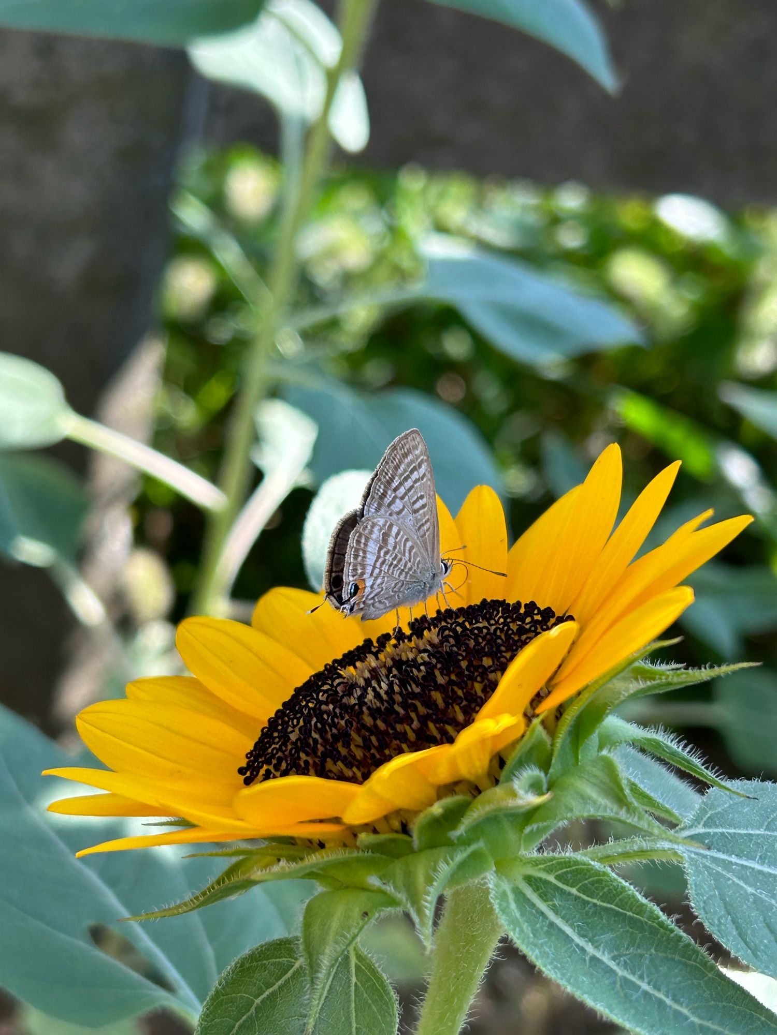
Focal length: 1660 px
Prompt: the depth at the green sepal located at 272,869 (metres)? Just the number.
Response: 0.215

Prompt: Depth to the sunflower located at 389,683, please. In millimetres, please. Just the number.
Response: 262

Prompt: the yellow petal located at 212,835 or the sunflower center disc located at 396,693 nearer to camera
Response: yellow petal

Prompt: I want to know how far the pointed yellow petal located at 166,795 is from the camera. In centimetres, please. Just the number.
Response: 23.2

